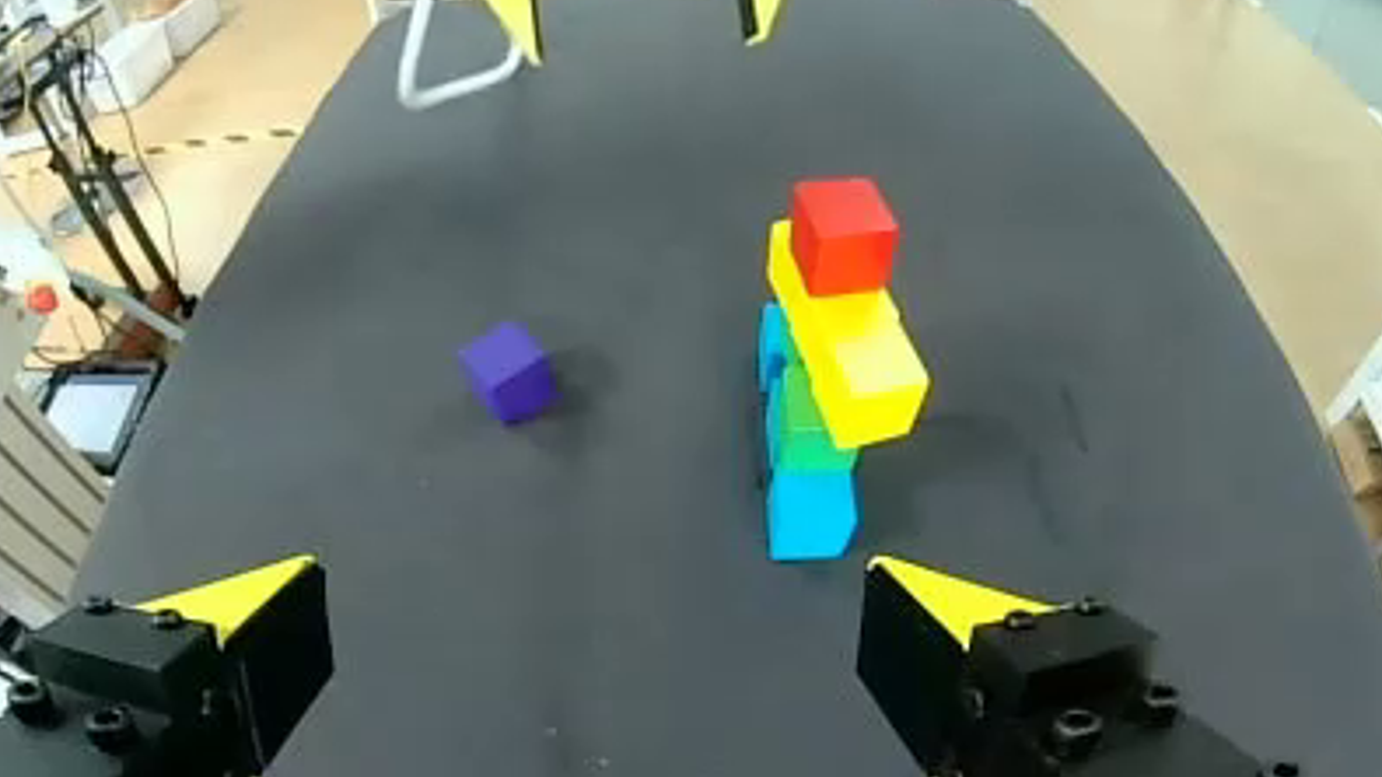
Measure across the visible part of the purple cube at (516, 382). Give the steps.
Real span ≈ 4.4 cm
Edges: (490, 331), (533, 415)
Span in pixels = √((533 − 490)² + (415 − 331)²) = 94 px
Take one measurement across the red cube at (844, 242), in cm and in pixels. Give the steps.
Real span ≈ 4.1 cm
Edges: (844, 180), (844, 292)
Span in pixels = 292 − 180 = 112 px
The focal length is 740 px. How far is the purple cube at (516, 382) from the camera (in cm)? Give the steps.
Depth = focal length × real span ÷ span in pixels = 740 × 4.4 ÷ 94 = 34.6 cm
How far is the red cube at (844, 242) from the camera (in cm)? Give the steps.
Depth = focal length × real span ÷ span in pixels = 740 × 4.1 ÷ 112 = 27.1 cm
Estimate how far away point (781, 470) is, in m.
0.269
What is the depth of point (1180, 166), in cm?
165.8
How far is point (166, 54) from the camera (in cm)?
251.5
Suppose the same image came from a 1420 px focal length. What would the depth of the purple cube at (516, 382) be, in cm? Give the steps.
Depth = focal length × real span ÷ span in pixels = 1420 × 4.4 ÷ 94 = 66.5 cm
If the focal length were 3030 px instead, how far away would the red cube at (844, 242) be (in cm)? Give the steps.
Depth = focal length × real span ÷ span in pixels = 3030 × 4.1 ÷ 112 = 110.9 cm
